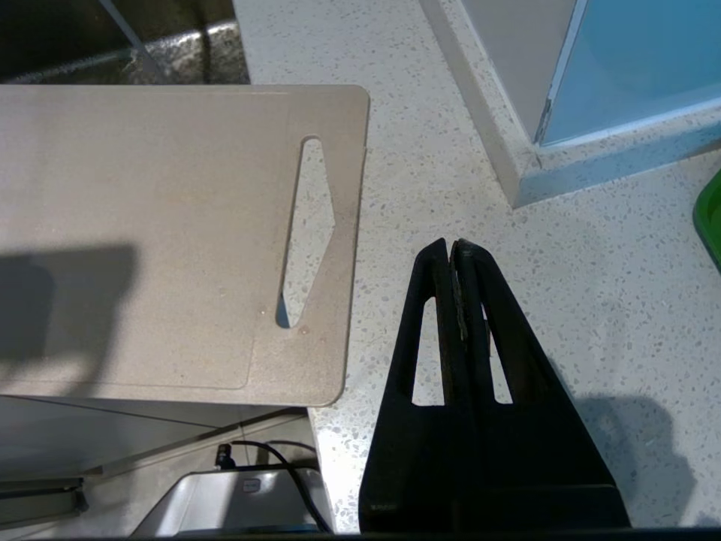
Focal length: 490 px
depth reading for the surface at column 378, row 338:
13.5 inches
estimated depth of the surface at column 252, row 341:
13.9 inches
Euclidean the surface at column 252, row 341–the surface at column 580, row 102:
10.7 inches
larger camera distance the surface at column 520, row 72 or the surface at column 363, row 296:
the surface at column 363, row 296
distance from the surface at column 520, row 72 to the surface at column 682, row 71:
3.9 inches
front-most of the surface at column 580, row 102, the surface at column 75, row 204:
the surface at column 580, row 102
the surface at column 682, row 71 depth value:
11.1 inches
